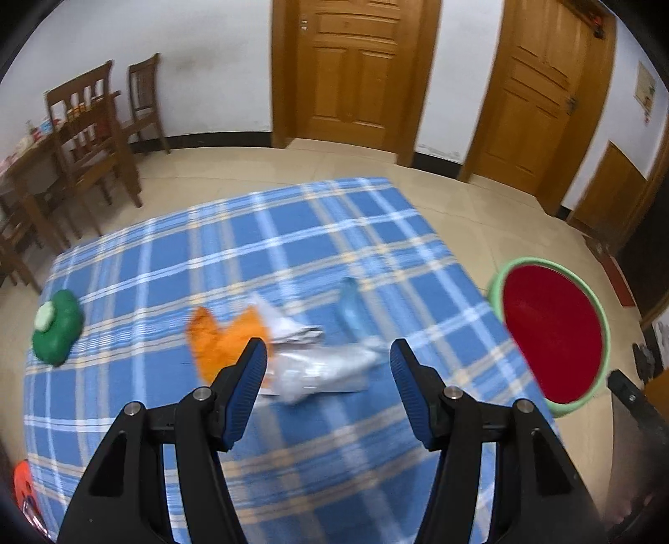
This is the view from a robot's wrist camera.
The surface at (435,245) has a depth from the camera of 0.277m.
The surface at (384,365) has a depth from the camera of 0.187m.
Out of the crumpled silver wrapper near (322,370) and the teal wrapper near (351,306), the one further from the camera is the teal wrapper.
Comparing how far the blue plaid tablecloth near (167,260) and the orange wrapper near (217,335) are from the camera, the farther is the blue plaid tablecloth.
